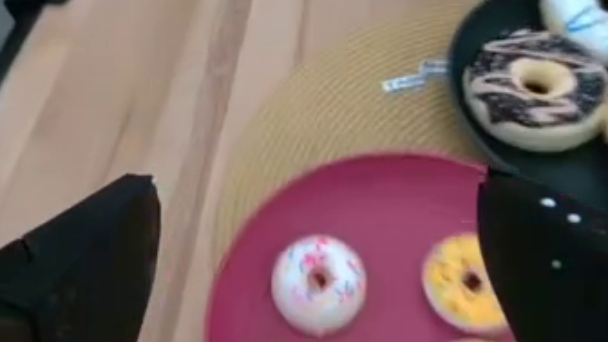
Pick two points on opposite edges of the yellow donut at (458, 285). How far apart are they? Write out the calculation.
Actual span ≈ 4.4 cm
Opposite edges: (443, 241), (473, 330)
Span in pixels = √((473 − 443)² + (330 − 241)²) = 94 px
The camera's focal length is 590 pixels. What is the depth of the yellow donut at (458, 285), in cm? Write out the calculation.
Depth = focal length × actual span / span in pixels = 590 × 4.4 / 94 = 27.6 cm
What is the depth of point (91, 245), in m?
0.072
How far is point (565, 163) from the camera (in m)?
0.339
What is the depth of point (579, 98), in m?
0.335
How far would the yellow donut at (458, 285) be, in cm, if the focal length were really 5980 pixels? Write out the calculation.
Depth = focal length × actual span / span in pixels = 5980 × 4.4 / 94 = 279.9 cm
